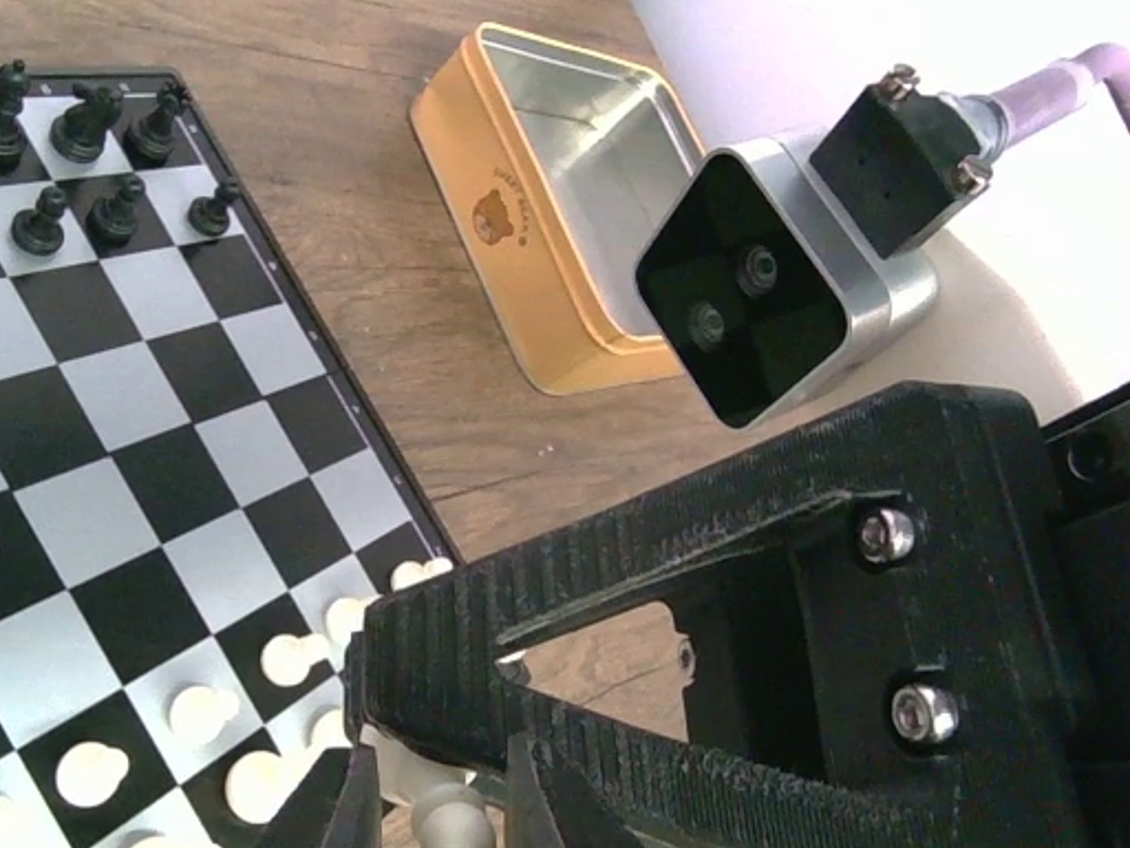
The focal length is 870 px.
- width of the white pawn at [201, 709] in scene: 1.7 cm
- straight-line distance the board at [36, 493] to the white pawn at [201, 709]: 7.8 cm
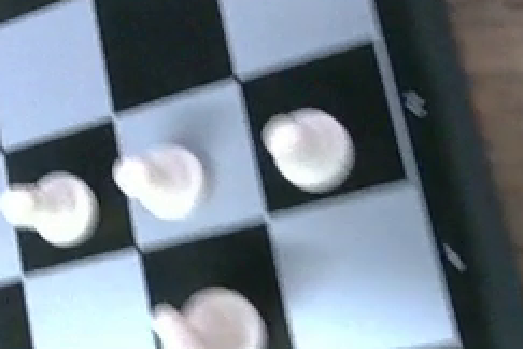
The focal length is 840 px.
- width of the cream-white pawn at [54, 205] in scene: 1.5 cm
